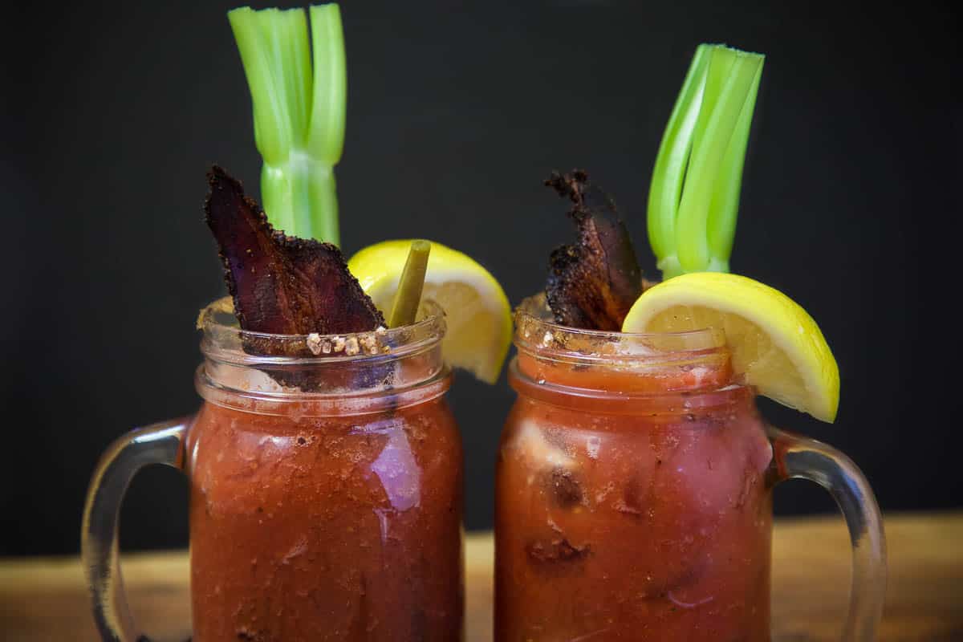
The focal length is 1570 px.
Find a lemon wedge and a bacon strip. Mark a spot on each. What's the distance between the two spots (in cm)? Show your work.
Lemon wedge: at (749, 334), depth ~ 43.9 cm
Bacon strip: at (281, 274), depth ~ 43.4 cm
Offset across the image ~ 13.1 cm
Depth offset = 43.9 - 43.4 = 0.5 cm
Straight-line distance = sqrt(offset across the image**2 + depth offset**2) = sqrt(13.1**2 + 0.5**2) = 13.1 cm
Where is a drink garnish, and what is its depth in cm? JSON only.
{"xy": [704, 162], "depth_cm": 45.9}
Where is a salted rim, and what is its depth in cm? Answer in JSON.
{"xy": [381, 339], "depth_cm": 43.8}
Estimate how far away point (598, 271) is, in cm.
45.6
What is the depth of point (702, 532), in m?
0.44
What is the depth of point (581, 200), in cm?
45.3
